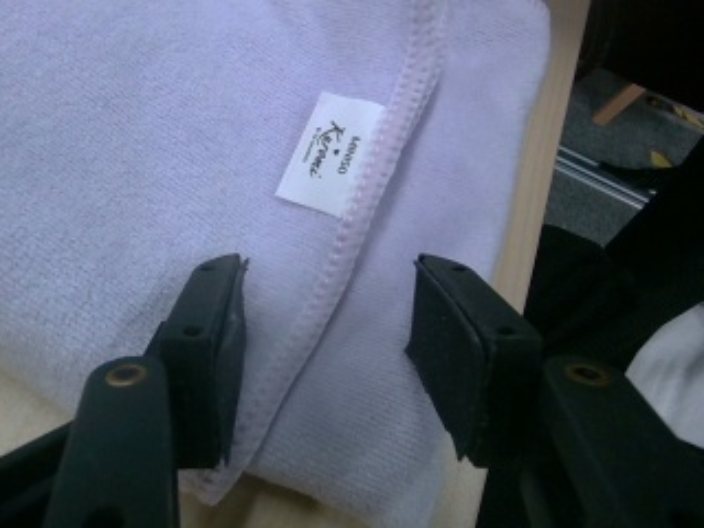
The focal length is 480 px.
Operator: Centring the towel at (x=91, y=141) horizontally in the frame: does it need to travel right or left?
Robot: Right
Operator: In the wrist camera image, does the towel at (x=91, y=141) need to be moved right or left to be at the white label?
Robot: Right
